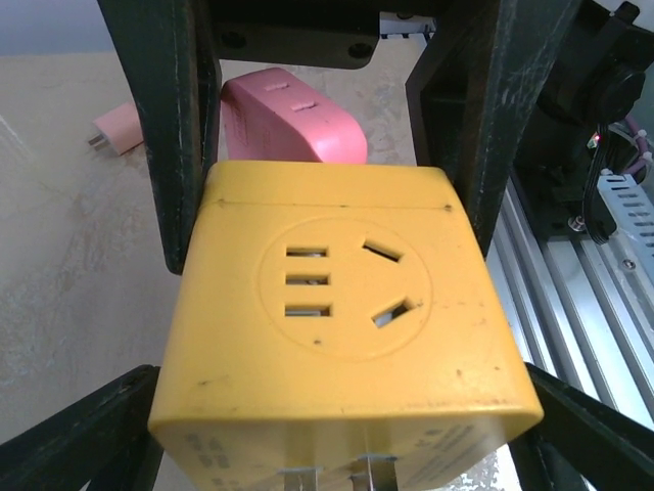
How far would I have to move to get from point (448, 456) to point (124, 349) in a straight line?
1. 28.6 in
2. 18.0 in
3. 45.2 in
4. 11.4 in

4

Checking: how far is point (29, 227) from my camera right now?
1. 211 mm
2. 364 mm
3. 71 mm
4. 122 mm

2

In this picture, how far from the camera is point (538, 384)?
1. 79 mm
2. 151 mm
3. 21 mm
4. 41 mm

1

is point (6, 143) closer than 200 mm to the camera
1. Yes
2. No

2

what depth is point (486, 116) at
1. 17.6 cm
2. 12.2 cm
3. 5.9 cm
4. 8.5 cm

4

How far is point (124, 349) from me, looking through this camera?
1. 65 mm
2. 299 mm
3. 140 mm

2

